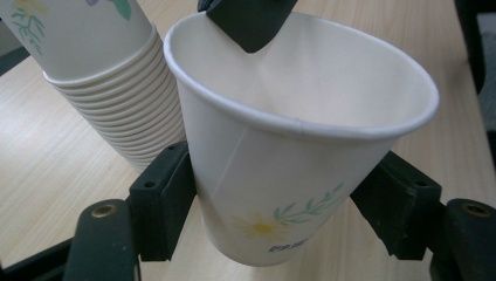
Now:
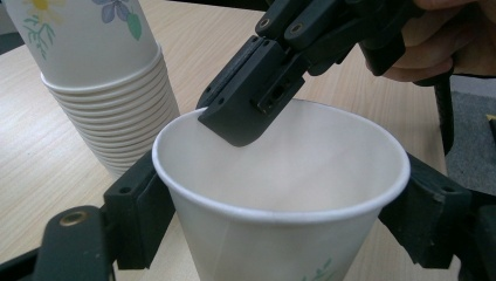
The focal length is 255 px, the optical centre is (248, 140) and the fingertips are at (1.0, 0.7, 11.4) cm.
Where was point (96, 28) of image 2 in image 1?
[83, 12]
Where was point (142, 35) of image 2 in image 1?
[132, 15]
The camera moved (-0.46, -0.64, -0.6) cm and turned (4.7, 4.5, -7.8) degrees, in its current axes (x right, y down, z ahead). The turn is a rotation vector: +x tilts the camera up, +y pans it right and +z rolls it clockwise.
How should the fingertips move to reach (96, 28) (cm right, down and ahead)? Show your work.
Same point in image 1: (83, 12)
Lens distortion: small
With the camera's turn undone = (83, 12) rotated by (-4.7, -4.5, 7.8) degrees = (79, 9)
Shift in y = 9 − 28 = -19 px
Pixels from centre = 9 − 140 = -131 px
Depth = (focal length × move down − pixels from centre × move ahead) / shift = (255 × (-0.64) − (-131) × (-0.6)) / (-19) = (-163.2 − 78.6) / (-19) = -241.8 / (-19) = 12.7 cm
Right of the camera ≈ -7.7 cm
Down from the camera ≈ -5.7 cm
From the fingertips = (right, down, depth) − fingertips = (-7.7, -5.7, 12.7) − (1.0, 0.7, 11.4) = (-8.7, -6.4, 1.3) cm
Is that point where the fingertips would close? no
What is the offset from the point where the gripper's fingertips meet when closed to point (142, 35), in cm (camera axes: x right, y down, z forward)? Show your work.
Same point in image 1: (132, 15)
Lens distortion: small
With the camera's turn undone = (132, 15) rotated by (-4.7, -4.5, 7.8) degrees = (129, 20)
Shift in y = 20 − 35 = -15 px
Pixels from centre = 20 − 140 = -120 px
Depth = (focal length × move down − pixels from centre × move ahead) / shift = (255 × (-0.64) − (-120) × (-0.6)) / (-15) = (-163.2 − 72) / (-15) = -235.2 / (-15) = 15.7 cm
Right of the camera = (x − centre x) × depth / focal length = (142 − 248) × 15.7 / 255 = -6.5 cm
Down from the camera = (y − centre y) × depth / focal length = (35 − 140) × 15.7 / 255 = -6.5 cm
From the fingertips = (right, down, depth) − fingertips = (-6.5, -6.5, 15.7) − (1.0, 0.7, 11.4) = (-7.5, -7.2, 4.3) cm
Is that point where the fingertips would close? no
